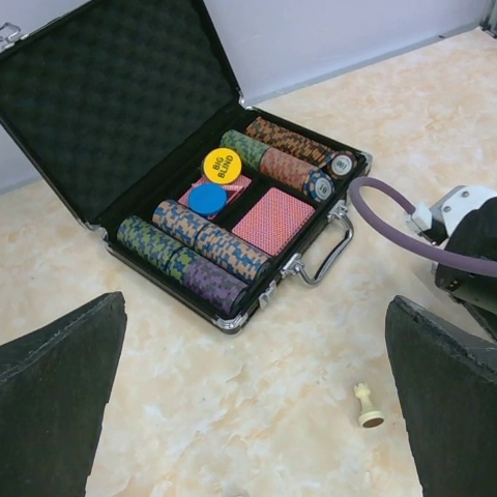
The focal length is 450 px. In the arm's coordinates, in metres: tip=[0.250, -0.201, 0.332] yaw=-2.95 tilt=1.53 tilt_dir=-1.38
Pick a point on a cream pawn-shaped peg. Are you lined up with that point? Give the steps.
Cream pawn-shaped peg: pixel (373, 416)
Going straight down, the gripper lands at: (277, 485)
Error right in the image: about 0.091 m
Error up in the image: about 0.052 m
Image right, in the arm's axes = (cos(yaw), sin(yaw)) = (cos(-2.95), sin(-2.95)) = (-0.982, -0.190)
Image up, in the arm's axes = (-sin(yaw), cos(yaw)) = (0.190, -0.982)
Move = error right * image right + error up * image up = 0.091 * (-0.982, -0.190) + 0.052 * (0.190, -0.982) = (-0.079, -0.068) m
Target = tip + move = (0.250, -0.201) + (-0.079, -0.068) = (0.171, -0.269) m
Length of the move = sqrt((-0.079)^2 + (-0.068)^2) = 0.104 m
Lined up (within 0.02 m)? 0.104 >= 0.02, so no
